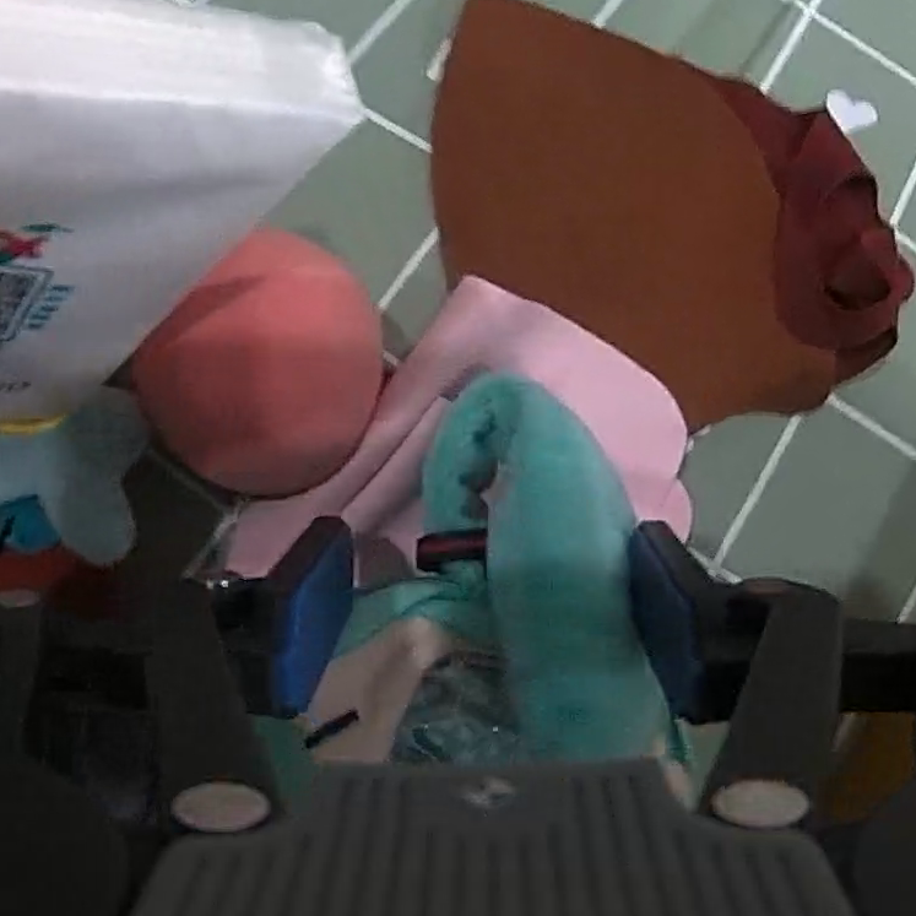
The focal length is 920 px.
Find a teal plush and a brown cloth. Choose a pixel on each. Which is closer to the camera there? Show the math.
Teal plush: at (518, 464), depth: about 16.0 cm
Brown cloth: at (627, 187), depth: about 21.6 cm
Comparison: 16.0 < 21.6
Closer to the camera: teal plush
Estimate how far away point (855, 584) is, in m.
0.193
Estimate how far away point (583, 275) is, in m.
0.210
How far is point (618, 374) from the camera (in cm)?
19.6
